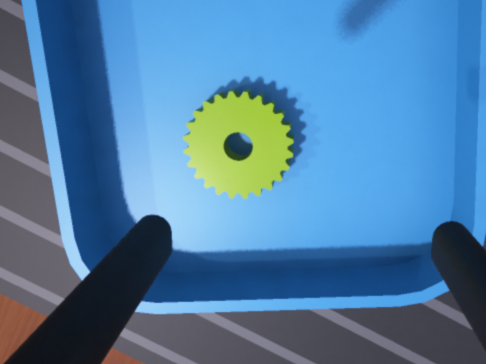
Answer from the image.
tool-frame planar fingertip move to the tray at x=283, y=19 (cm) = 1.1 to the left and 7.0 up
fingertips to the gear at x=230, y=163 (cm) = 11.2
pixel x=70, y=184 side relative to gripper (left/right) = left
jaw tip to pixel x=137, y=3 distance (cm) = 16.9
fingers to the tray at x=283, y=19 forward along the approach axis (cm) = 11.8
